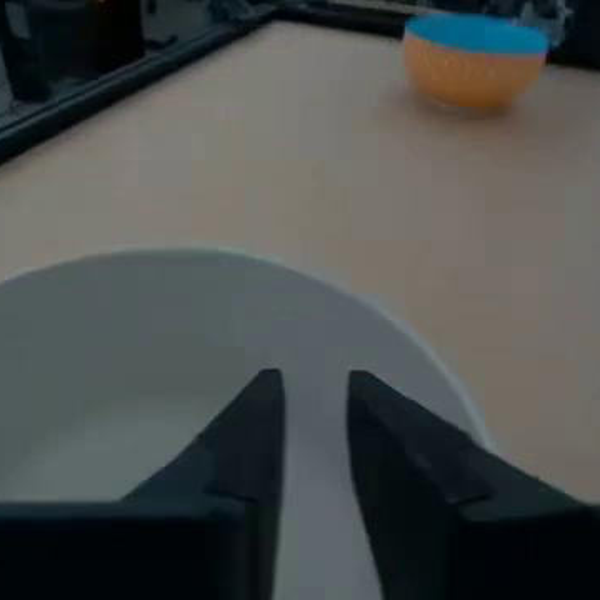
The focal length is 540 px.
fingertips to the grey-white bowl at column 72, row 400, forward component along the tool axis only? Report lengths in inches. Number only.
3.1
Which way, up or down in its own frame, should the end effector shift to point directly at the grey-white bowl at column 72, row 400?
down
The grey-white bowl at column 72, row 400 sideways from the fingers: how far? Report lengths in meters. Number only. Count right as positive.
-0.086
